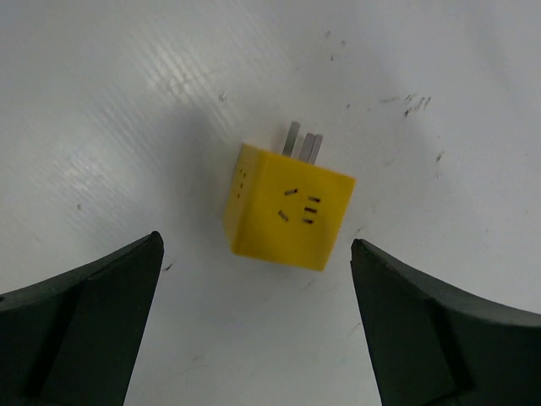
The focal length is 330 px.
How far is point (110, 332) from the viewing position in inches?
3.94

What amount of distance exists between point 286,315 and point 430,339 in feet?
0.654

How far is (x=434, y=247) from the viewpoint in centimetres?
28.1

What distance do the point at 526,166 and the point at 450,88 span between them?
4.22 inches

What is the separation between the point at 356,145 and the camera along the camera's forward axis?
0.242m

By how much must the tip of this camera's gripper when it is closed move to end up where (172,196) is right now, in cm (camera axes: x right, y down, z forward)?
(-5.8, -2.3, 7.1)

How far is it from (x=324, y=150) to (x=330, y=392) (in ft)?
0.702

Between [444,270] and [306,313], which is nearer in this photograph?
[306,313]

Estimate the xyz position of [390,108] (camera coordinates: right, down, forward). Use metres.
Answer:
(0.089, -0.071, 0.241)

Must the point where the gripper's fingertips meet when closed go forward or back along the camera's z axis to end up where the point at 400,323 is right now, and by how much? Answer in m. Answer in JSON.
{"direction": "back", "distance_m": 0.058}

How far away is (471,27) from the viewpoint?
24.1 cm

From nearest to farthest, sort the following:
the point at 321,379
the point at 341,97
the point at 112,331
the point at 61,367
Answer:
1. the point at 61,367
2. the point at 112,331
3. the point at 341,97
4. the point at 321,379

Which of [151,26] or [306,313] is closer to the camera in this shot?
[151,26]

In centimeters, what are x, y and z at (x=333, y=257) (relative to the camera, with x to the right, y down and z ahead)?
(5.0, 4.1, 26.0)

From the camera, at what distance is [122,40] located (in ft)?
0.629

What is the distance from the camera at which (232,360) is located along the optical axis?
0.262 m

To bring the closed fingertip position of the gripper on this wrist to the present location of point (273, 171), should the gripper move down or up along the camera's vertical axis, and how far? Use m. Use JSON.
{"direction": "up", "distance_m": 0.035}

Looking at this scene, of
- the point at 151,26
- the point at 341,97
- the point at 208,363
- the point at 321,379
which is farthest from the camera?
the point at 321,379

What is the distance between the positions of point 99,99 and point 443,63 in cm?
23.9

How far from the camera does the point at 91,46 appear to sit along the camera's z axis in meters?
0.189

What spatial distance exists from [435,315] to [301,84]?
0.602 feet

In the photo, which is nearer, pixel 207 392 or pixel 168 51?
pixel 168 51

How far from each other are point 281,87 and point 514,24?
190 millimetres

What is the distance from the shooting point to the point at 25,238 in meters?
0.205

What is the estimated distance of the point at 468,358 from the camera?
6.1cm

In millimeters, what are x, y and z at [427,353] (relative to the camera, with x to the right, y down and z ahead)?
(37, 34, 76)

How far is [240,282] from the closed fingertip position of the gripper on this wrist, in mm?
107
